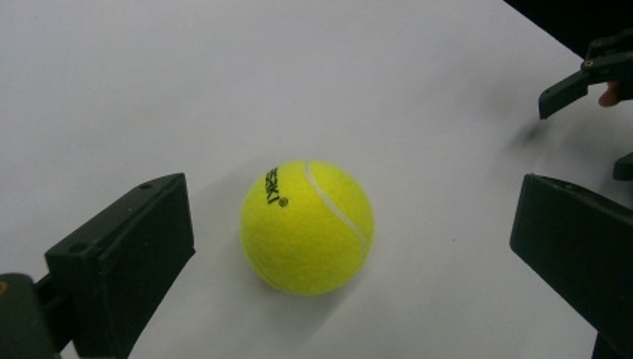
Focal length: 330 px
Input: Which is farther out, point (179, 105) or the ball at (306, 226)?
Output: Point (179, 105)
Input: Which is more close to camera, point (227, 302) or point (341, 274)?
Output: Point (341, 274)
Input: which one closer to camera, point (239, 274) or point (412, 135)?
Output: Point (239, 274)
Input: Please determine how far apart the ball at (306, 226) and point (239, 274) are.
Output: 2.6 inches
Input: how far is it point (151, 171) to point (412, 135)
Output: 7.6 inches
Input: Depth reading at point (151, 171)?
Output: 7.5 inches
Input: Please estimate how far point (605, 71) lies from point (227, 302).
Output: 12.6 inches
